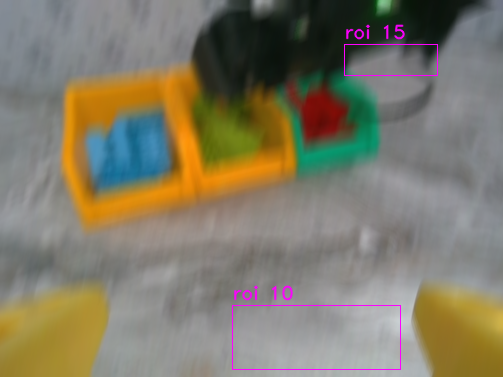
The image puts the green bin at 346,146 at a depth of 38.8cm.
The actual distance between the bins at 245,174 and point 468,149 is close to 35.4cm.
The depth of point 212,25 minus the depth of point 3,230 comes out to -9.6cm.
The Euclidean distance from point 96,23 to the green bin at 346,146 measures 44.0cm.
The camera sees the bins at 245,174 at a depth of 35.3cm.
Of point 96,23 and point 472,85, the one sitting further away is point 472,85.
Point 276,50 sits 22.7cm from the camera.
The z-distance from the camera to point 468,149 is 46.3cm.
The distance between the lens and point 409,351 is 27.6cm.
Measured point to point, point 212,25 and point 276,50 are 5.5cm apart.
